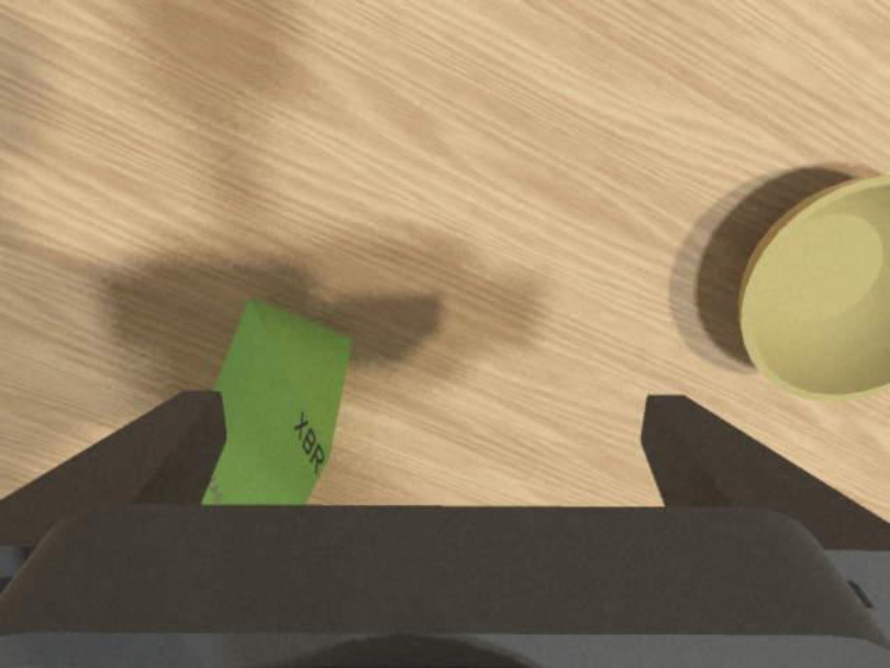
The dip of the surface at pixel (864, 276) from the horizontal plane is 0°.
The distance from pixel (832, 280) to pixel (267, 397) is 21 cm.
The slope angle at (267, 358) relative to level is 61°.
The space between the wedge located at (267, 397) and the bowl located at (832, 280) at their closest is 13 cm.
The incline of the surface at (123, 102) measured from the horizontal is 0°.
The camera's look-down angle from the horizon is 63°.
